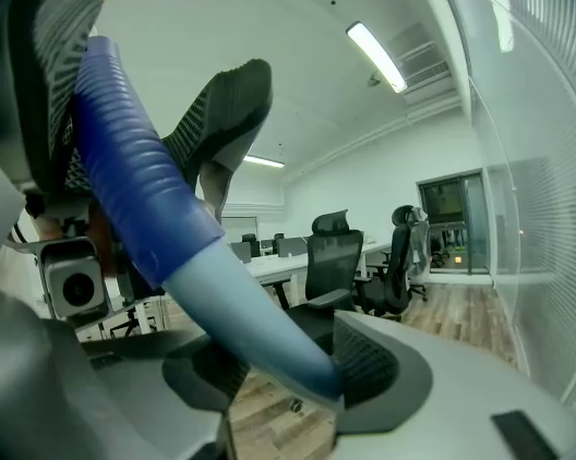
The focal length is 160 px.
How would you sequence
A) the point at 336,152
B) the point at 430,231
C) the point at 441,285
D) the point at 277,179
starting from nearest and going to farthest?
the point at 441,285 < the point at 430,231 < the point at 336,152 < the point at 277,179

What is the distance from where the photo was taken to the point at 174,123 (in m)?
2.975

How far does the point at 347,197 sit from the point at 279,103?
2.750 m

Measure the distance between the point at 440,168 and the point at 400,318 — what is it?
2.866m

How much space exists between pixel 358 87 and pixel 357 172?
6.350 ft

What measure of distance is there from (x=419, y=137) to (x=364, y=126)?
133.2 centimetres

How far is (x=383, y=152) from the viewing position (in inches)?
126.77

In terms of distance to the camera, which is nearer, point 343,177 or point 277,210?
point 343,177

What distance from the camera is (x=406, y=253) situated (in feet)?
4.782

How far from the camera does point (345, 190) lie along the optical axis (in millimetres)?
4120

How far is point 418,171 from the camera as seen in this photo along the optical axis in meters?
2.699

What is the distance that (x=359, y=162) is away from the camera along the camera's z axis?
146.60 inches

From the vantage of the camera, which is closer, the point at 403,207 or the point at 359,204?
the point at 403,207

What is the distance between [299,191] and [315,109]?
2.700 meters

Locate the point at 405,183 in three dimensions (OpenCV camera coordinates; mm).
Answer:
(2451, -982, 2939)

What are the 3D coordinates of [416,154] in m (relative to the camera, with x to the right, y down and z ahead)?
(2.613, -1.567, 2.673)

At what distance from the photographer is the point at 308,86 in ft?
8.271

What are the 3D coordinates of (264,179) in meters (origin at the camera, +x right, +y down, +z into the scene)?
(-0.839, -1.811, 5.703)

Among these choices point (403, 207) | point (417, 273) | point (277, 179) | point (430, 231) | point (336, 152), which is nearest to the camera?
point (403, 207)

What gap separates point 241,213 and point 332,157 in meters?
3.310

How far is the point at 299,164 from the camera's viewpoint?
5.408 metres

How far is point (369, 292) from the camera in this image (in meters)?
1.353

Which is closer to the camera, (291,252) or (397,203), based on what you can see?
(291,252)
